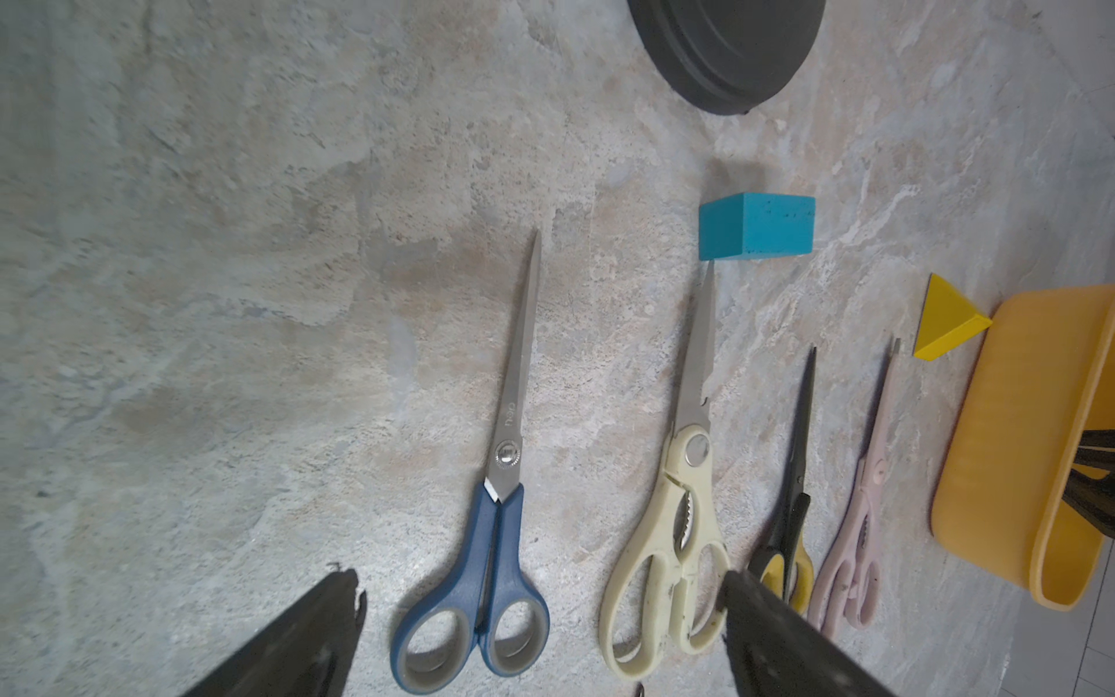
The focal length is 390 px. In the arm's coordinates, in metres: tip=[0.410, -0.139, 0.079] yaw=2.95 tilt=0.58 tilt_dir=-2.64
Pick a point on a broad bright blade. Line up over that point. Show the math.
Broad bright blade: pixel (505, 451)
Going straight down, the gripper lands at: (468, 483)
Gap right in the image ~ 0.014 m
Gap up in the image ~ 0.011 m
Image right, in the arm's axes = (cos(yaw), sin(yaw)) = (cos(2.95), sin(2.95)) = (-0.982, 0.190)
Image up, in the arm's axes = (-sin(yaw), cos(yaw)) = (-0.190, -0.982)
Move = gap right * image right + gap up * image up = 0.014 * (-0.982, 0.190) + 0.011 * (-0.190, -0.982) = (-0.016, -0.008) m
Goal = tip + move = (0.410, -0.139) + (-0.016, -0.008) = (0.394, -0.147) m
Length of the move = sqrt((-0.016)**2 + (-0.008)**2) = 0.018 m
Lined up before moving (within 0.02 m)? 0.018 < 0.02, so yes
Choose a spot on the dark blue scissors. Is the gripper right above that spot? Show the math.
Dark blue scissors: pixel (478, 593)
Going straight down, the gripper lands at: (468, 483)
Gap right in the image ~ 0.002 m
Gap up in the image ~ -0.039 m
Image right, in the arm's axes = (cos(yaw), sin(yaw)) = (cos(2.95), sin(2.95)) = (-0.982, 0.190)
Image up, in the arm's axes = (-sin(yaw), cos(yaw)) = (-0.190, -0.982)
Move = gap right * image right + gap up * image up = 0.002 * (-0.982, 0.190) + (-0.039) * (-0.190, -0.982) = (0.005, 0.039) m
Goal = tip + move = (0.410, -0.139) + (0.005, 0.039) = (0.415, -0.100) m
Length of the move = sqrt(0.005**2 + 0.039**2) = 0.039 m
Lined up (within 0.02 m)? 0.039 >= 0.02, so no
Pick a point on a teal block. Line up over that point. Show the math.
Teal block: pixel (752, 226)
Going straight down, the gripper lands at: (468, 483)
Gap right in the image ~ 0.120 m
Gap up in the image ~ 0.098 m
Image right, in the arm's axes = (cos(yaw), sin(yaw)) = (cos(2.95), sin(2.95)) = (-0.982, 0.190)
Image up, in the arm's axes = (-sin(yaw), cos(yaw)) = (-0.190, -0.982)
Move = gap right * image right + gap up * image up = 0.120 * (-0.982, 0.190) + 0.098 * (-0.190, -0.982) = (-0.136, -0.073) m
Goal = tip + move = (0.410, -0.139) + (-0.136, -0.073) = (0.274, -0.212) m
Length of the move = sqrt((-0.136)**2 + (-0.073)**2) = 0.154 m
Lined up before moving (within 0.02 m)? 0.154 >= 0.02, so no
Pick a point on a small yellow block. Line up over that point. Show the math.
Small yellow block: pixel (954, 320)
Going straight down, the gripper lands at: (468, 483)
Gap right in the image ~ 0.345 m
Gap up in the image ~ 0.059 m
Image right, in the arm's axes = (cos(yaw), sin(yaw)) = (cos(2.95), sin(2.95)) = (-0.982, 0.190)
Image up, in the arm's axes = (-sin(yaw), cos(yaw)) = (-0.190, -0.982)
Move = gap right * image right + gap up * image up = 0.345 * (-0.982, 0.190) + 0.059 * (-0.190, -0.982) = (-0.350, 0.008) m
Goal = tip + move = (0.410, -0.139) + (-0.350, 0.008) = (0.060, -0.131) m
Length of the move = sqrt((-0.350)**2 + 0.008**2) = 0.350 m
Lined up before moving (within 0.02 m)? 0.350 >= 0.02, so no
